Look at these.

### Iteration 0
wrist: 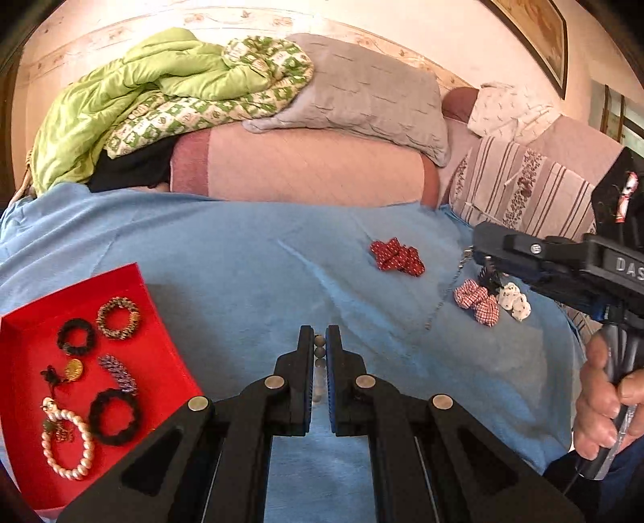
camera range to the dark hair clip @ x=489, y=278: 42.4 centimeters
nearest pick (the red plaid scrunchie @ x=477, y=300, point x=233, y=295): Point x=233, y=295
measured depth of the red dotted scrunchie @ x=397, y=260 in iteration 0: 39.0 centimeters

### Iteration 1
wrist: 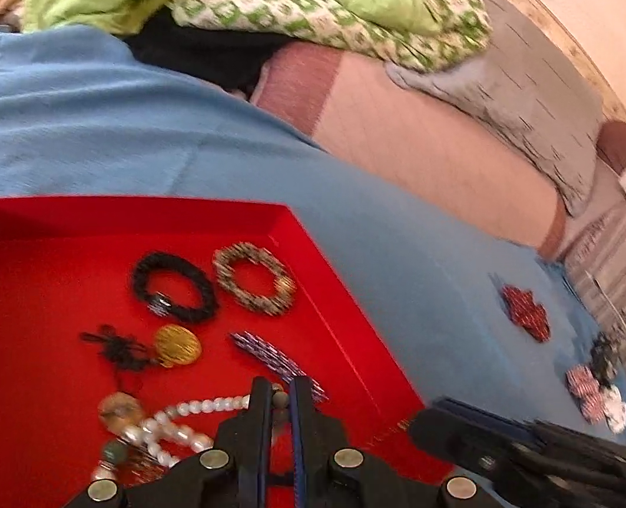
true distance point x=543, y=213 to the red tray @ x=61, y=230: 91.6 centimeters
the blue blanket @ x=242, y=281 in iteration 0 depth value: 31.7 centimeters
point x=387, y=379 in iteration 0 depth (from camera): 23.8 centimeters

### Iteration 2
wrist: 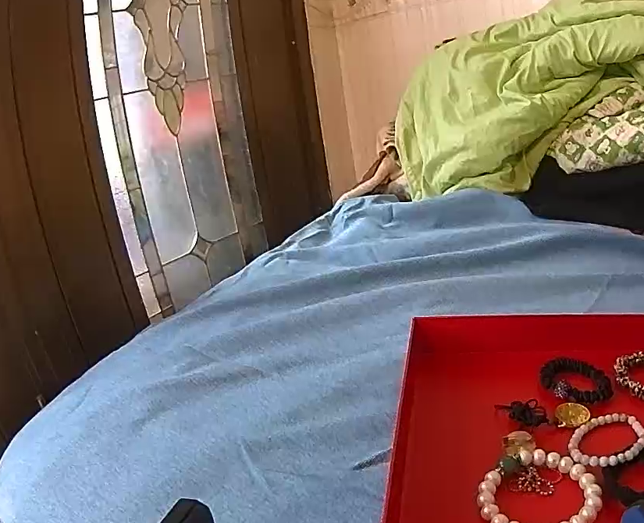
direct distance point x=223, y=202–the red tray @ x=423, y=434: 89.9 centimeters
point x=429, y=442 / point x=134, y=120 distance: 88.1 centimeters
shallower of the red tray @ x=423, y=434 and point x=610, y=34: The red tray @ x=423, y=434
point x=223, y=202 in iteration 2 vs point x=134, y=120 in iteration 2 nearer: Point x=134, y=120 in iteration 2
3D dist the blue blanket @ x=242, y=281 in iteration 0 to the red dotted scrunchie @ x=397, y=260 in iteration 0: 24.3 centimeters
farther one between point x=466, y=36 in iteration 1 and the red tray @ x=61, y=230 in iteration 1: Point x=466, y=36 in iteration 1
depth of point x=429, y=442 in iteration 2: 28.2 centimeters
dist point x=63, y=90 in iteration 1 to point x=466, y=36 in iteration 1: 64.1 centimeters
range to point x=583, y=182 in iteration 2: 67.5 centimeters
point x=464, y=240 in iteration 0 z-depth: 58.9 centimeters
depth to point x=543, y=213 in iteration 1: 75.0 centimeters
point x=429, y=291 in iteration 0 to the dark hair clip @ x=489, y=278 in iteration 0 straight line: 17.3 centimeters
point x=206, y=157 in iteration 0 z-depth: 48.7 centimeters
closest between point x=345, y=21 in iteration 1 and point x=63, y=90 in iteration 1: Point x=63, y=90 in iteration 1
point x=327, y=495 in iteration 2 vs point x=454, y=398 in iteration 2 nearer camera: Point x=327, y=495 in iteration 2
